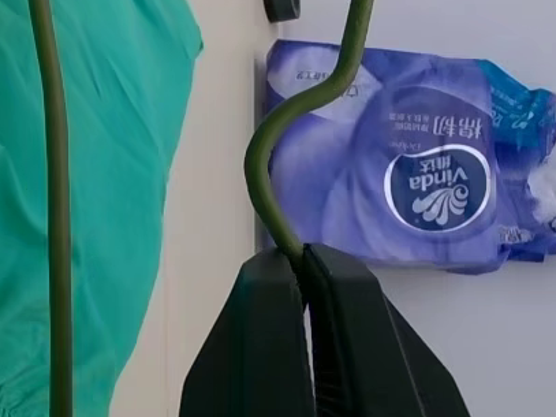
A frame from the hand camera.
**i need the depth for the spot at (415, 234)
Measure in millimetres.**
527

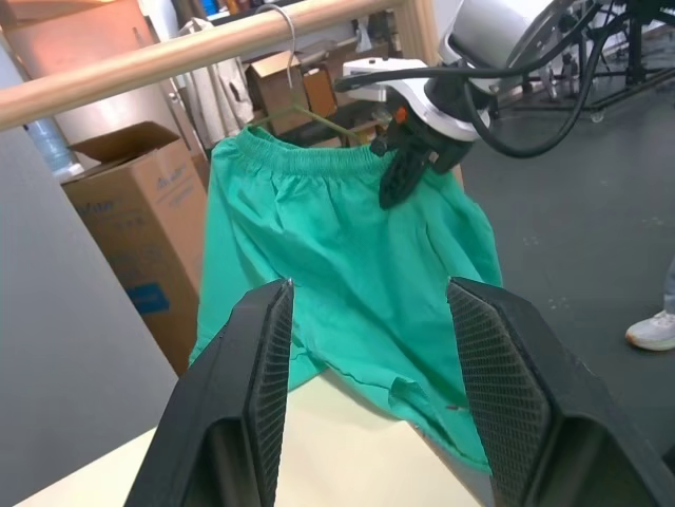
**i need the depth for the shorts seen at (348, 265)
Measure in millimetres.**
414

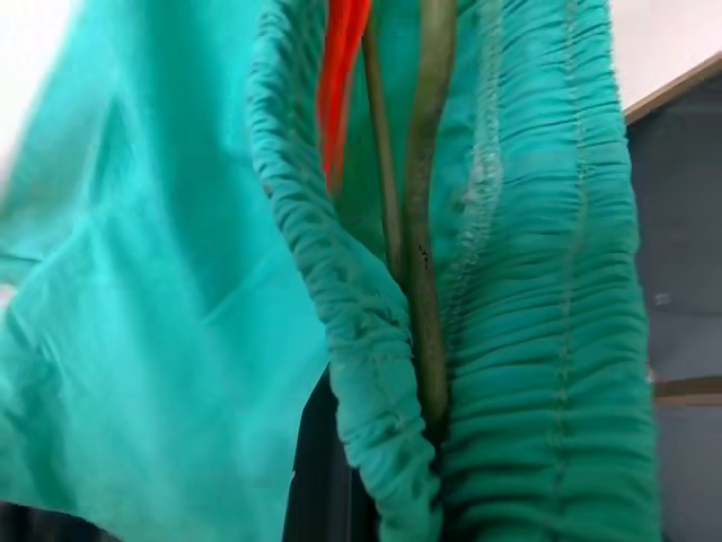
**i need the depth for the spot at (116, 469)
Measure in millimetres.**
196

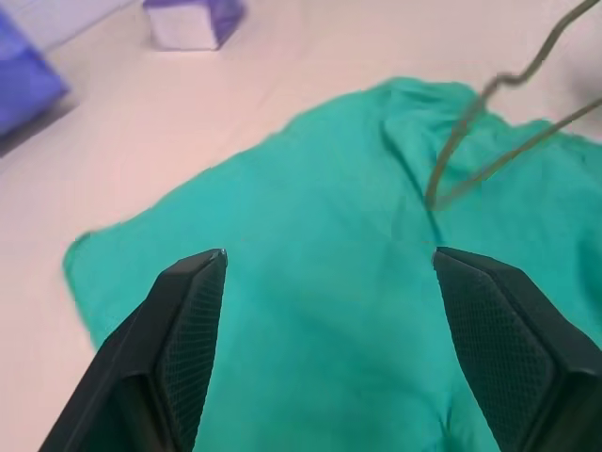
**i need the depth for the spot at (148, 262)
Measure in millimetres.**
251

